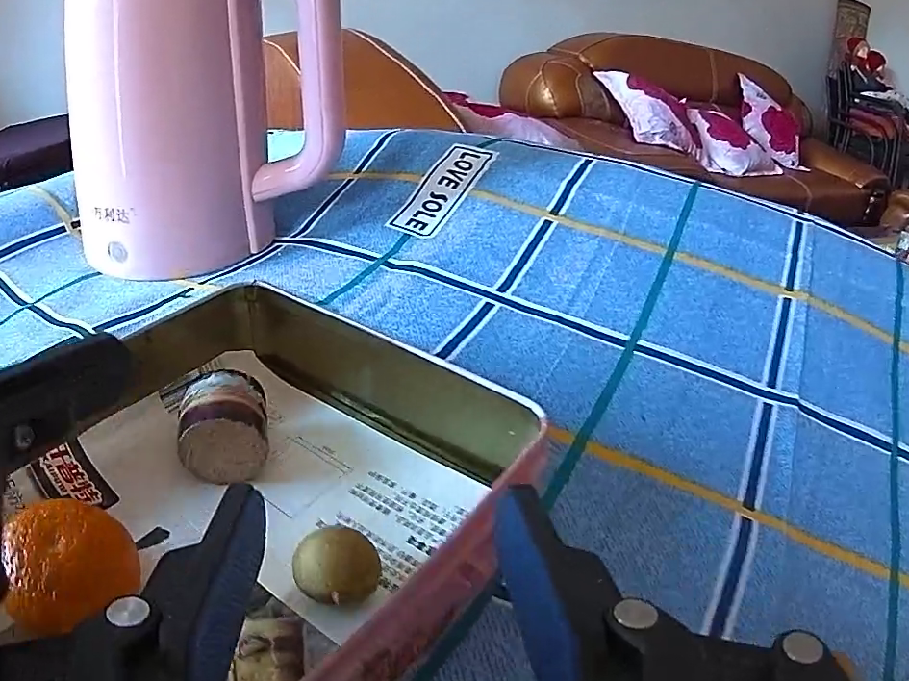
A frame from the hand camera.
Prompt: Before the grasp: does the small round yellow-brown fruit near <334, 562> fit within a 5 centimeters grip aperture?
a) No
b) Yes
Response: b

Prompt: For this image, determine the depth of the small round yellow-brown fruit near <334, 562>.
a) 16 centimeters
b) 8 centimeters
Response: a

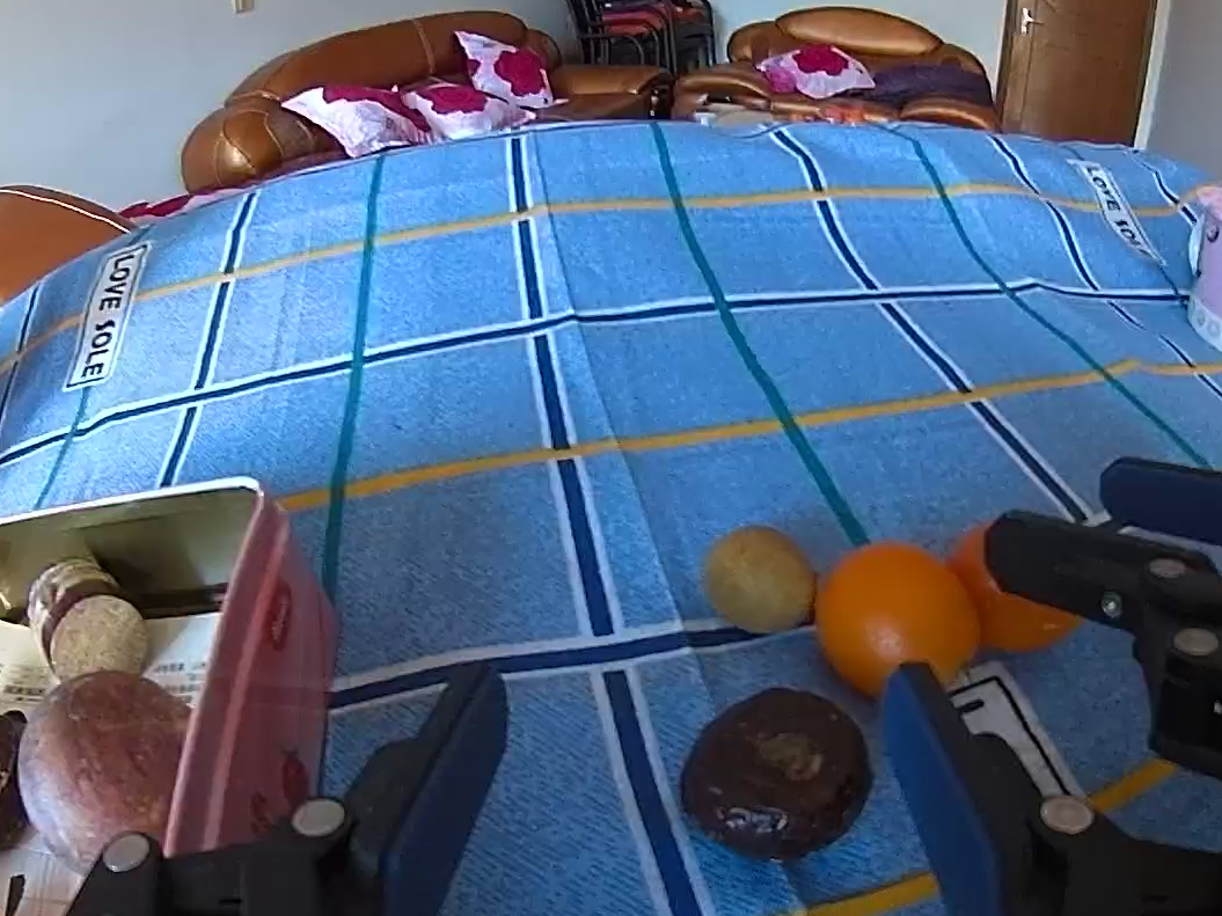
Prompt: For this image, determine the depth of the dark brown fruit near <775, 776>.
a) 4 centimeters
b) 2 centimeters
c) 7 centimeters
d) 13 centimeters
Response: d

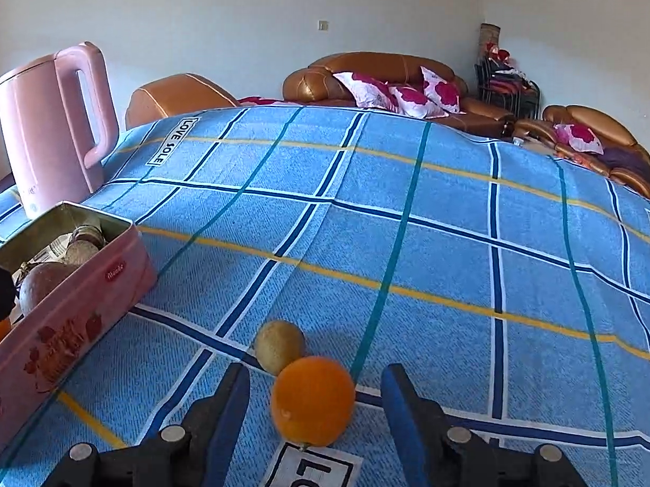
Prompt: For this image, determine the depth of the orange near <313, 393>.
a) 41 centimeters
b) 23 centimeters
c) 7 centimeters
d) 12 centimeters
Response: d

